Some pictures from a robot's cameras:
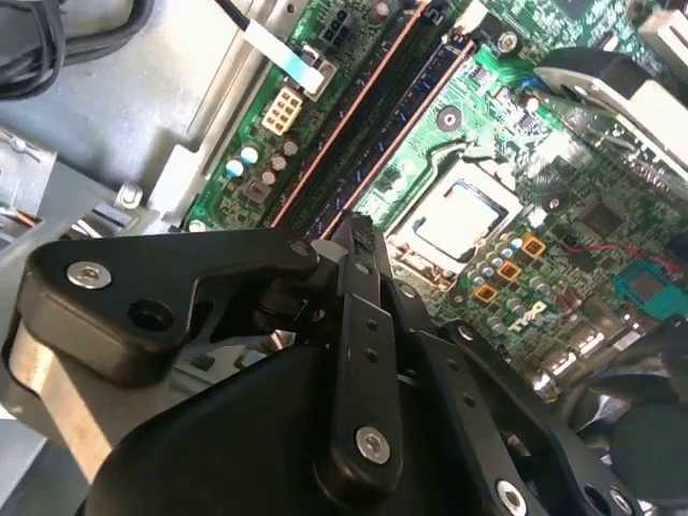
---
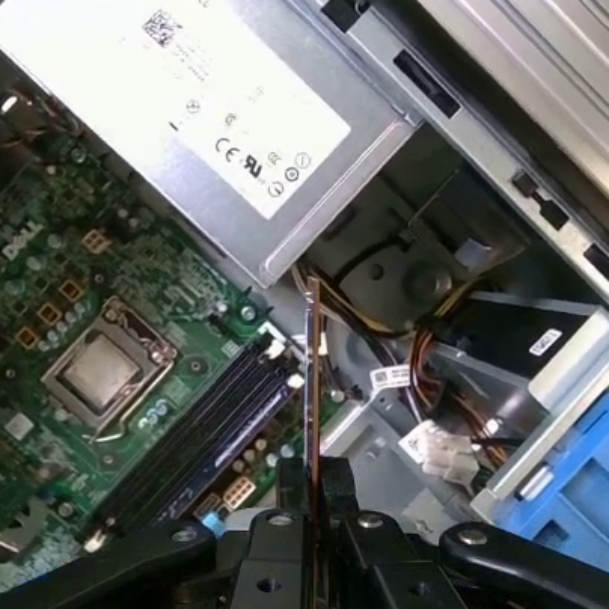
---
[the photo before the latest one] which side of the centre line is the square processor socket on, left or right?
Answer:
right
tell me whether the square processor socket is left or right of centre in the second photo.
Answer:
left
